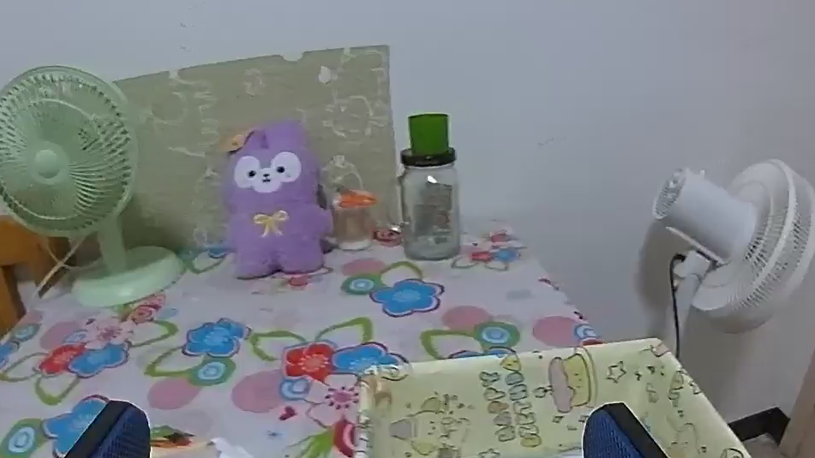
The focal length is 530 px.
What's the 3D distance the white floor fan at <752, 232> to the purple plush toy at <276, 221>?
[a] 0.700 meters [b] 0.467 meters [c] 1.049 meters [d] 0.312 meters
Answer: a
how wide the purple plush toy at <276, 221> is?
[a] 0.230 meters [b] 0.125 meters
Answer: b
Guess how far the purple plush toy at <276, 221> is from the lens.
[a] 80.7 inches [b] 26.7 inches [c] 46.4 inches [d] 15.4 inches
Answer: b
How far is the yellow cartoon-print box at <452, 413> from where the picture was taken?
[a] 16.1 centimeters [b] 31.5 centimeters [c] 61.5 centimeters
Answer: b
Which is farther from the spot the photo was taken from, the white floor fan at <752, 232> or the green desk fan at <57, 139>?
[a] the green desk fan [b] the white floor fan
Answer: b
